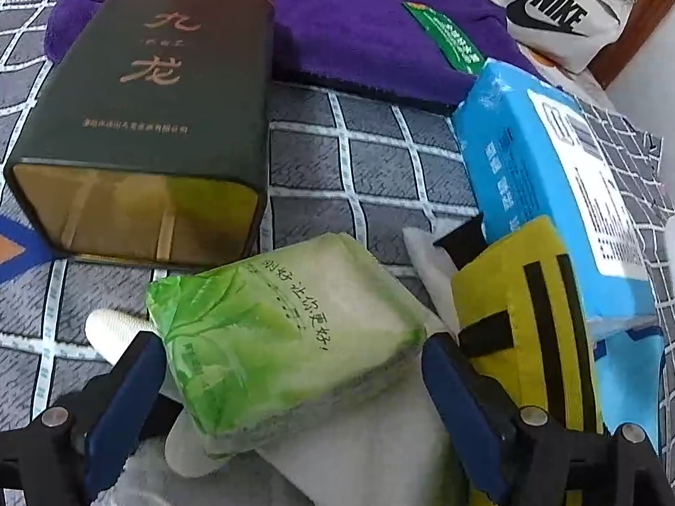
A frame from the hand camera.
Need depth of the green tissue pack @ (287,336) from the camera.
Answer:
10.2 centimeters.
What is the distance between the camera and the purple towel @ (357,23)?
Answer:
26.6 centimeters.
From this photo, how wide is the green tissue pack @ (287,336)?
Answer:
5.2 centimeters.
